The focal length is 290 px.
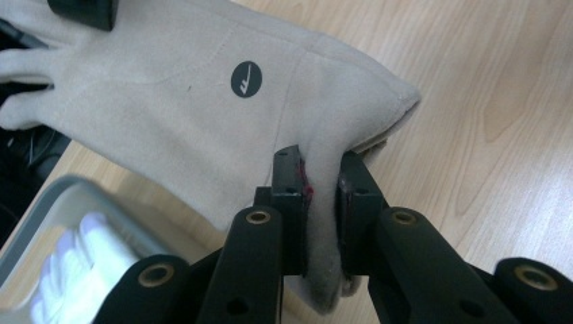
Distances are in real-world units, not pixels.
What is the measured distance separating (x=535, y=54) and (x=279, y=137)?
8.75 inches

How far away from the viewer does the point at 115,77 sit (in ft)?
0.452

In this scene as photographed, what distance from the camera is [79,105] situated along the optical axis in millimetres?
134

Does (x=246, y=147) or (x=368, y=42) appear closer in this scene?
(x=246, y=147)

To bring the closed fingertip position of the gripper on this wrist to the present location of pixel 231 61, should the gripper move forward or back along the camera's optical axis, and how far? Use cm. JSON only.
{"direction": "forward", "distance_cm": 2.2}

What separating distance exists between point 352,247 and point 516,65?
231 mm

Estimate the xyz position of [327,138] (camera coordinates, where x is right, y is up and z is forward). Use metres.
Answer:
(0.014, 0.008, 0.100)

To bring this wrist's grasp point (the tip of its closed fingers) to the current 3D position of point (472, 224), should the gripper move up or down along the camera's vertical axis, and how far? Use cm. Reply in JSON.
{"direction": "down", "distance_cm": 3.5}

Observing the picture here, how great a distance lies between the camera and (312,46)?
0.127 m

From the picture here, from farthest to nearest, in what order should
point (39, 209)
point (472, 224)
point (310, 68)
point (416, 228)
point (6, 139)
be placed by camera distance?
1. point (6, 139)
2. point (39, 209)
3. point (472, 224)
4. point (310, 68)
5. point (416, 228)

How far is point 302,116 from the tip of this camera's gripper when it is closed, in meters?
0.026

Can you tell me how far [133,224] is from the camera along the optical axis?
20.9cm

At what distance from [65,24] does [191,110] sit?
68 mm

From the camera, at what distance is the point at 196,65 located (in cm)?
13.7

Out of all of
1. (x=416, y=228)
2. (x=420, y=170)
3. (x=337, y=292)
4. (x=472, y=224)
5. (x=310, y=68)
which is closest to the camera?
(x=416, y=228)

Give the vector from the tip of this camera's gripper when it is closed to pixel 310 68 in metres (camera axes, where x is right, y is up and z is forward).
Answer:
(0.000, 0.047, 0.009)

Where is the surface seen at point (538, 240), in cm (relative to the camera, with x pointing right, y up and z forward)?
(15.6, -4.9, 18.1)

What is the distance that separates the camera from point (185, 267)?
0.058 m

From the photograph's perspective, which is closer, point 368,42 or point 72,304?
point 72,304

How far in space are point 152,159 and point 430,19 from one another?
261mm

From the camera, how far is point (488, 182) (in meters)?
0.201

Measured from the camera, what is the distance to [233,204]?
0.116 meters

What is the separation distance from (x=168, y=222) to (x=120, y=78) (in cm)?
18.7

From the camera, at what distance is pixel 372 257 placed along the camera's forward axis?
74 millimetres

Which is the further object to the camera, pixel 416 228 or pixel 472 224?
pixel 472 224

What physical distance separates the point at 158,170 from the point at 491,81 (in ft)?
0.792

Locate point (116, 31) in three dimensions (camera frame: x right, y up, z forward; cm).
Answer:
(-7.9, 6.1, 13.6)
